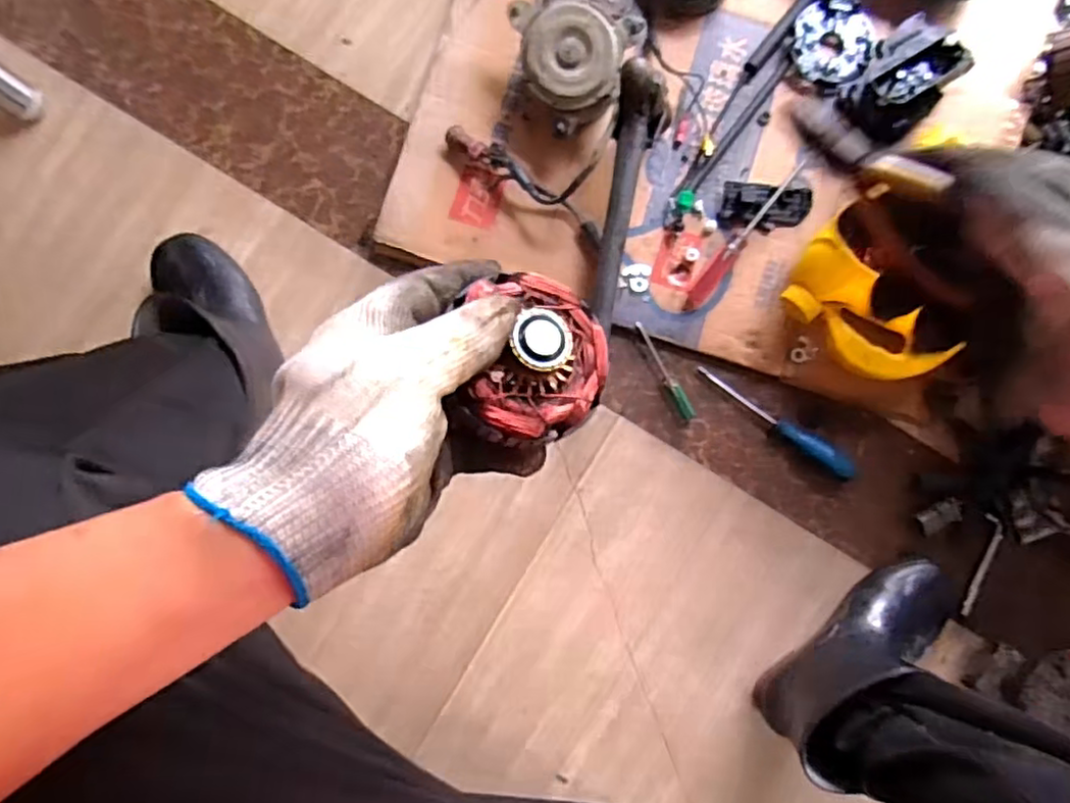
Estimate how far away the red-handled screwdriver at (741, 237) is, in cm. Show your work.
Opposite edges: (803, 157), (686, 311)
True span across the line of sight: about 20.5 cm
Span in pixels = sqrt((803 - 686)^2 + (311 - 157)^2) = 193 px
Focal length: about 680 px
Distance = focal length * true span / span in pixels = 680 * 20.5 / 193 = 72.2 cm
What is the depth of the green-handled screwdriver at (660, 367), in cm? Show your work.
Opposite edges: (635, 324), (691, 421)
True span across the line of sight: about 12.1 cm
Span in pixels = sqrt((691 - 635)^2 + (421 - 324)^2) = 112 px
Distance = focal length * true span / span in pixels = 680 * 12.1 / 112 = 73.5 cm
